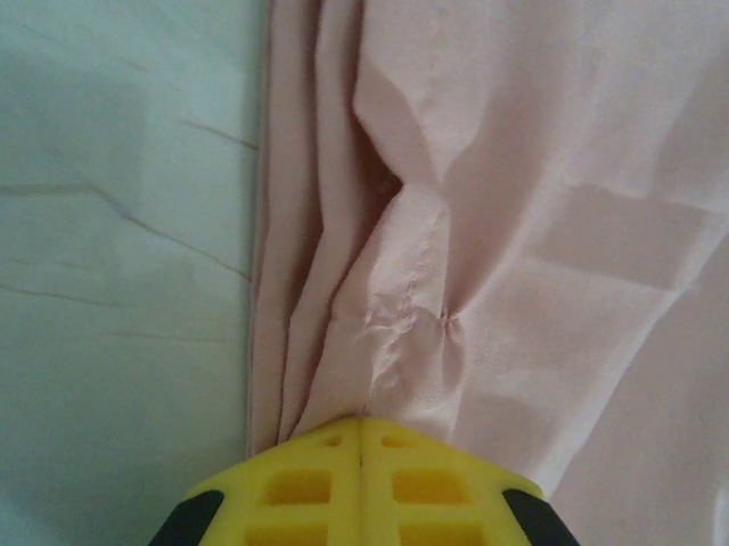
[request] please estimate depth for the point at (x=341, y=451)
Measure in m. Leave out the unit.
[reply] 0.075
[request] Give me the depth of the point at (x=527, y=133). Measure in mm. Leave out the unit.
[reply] 99
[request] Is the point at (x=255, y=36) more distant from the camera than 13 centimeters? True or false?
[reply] false
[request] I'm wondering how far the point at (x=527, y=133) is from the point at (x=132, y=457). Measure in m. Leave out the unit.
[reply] 0.099
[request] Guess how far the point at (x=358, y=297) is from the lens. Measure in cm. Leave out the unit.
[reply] 8.1
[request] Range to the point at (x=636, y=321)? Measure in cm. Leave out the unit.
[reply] 12.7
